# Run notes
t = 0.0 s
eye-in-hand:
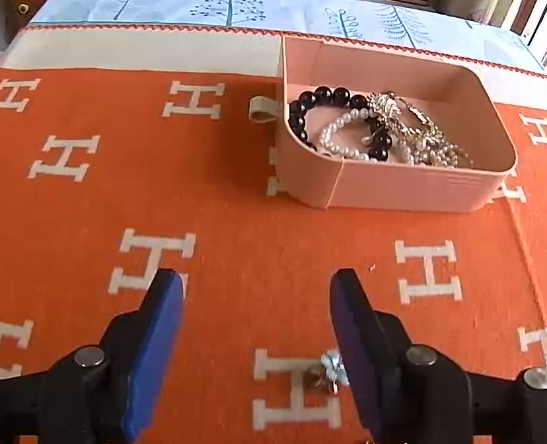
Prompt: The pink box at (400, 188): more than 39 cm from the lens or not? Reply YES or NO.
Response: NO.

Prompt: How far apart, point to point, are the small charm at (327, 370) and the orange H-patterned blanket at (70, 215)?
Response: 18.6 cm.

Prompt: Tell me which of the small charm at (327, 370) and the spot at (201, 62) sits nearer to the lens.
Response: The small charm at (327, 370).

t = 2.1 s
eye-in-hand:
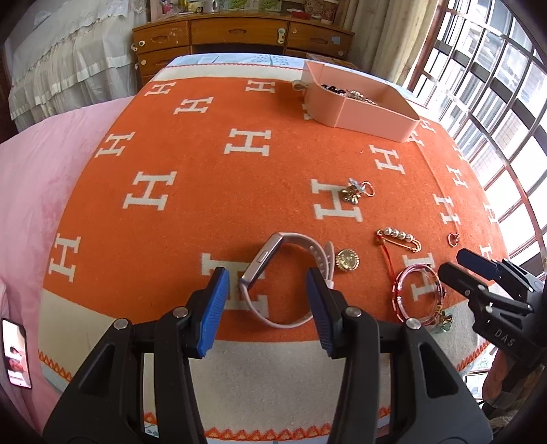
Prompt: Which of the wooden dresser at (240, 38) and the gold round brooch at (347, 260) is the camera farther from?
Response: The wooden dresser.

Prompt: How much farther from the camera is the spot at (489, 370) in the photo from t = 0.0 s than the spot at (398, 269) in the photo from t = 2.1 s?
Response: 6.1 cm.

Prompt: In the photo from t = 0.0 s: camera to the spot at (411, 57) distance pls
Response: 31.0 cm.

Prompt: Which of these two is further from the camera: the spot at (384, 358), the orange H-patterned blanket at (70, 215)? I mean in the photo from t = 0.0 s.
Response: The orange H-patterned blanket at (70, 215).

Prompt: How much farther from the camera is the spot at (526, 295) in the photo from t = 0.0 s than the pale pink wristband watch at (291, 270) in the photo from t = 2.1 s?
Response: 9.7 cm.

